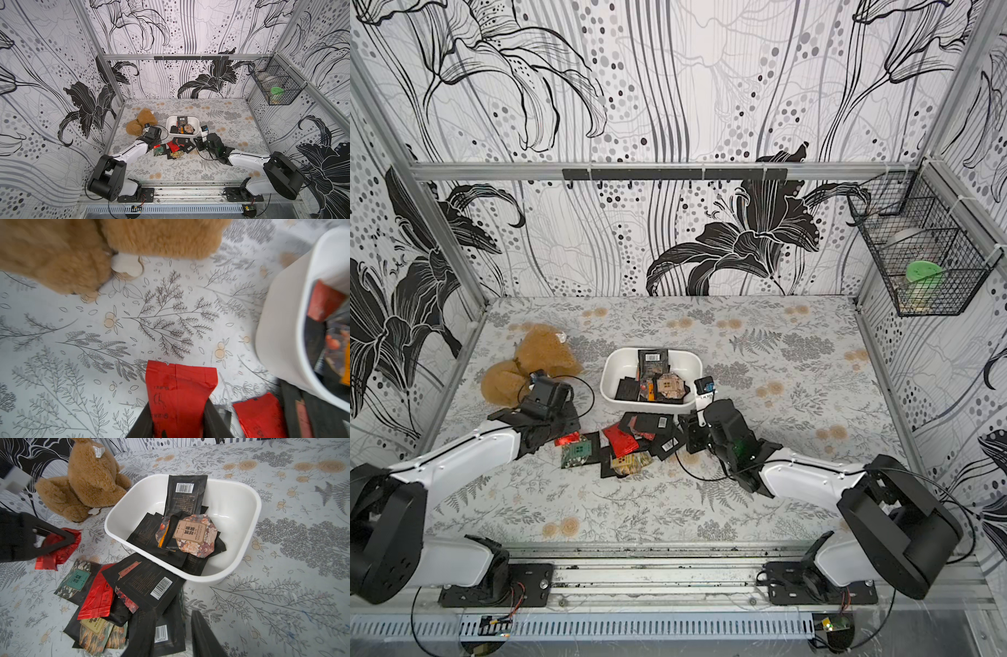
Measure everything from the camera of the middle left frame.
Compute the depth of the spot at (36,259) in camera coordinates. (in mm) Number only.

87

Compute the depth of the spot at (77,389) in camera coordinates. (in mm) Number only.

131

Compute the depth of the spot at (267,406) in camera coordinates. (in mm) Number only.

140

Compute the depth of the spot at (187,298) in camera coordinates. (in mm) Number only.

161

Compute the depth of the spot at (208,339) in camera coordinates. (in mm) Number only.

157

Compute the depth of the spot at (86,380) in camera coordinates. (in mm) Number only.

133

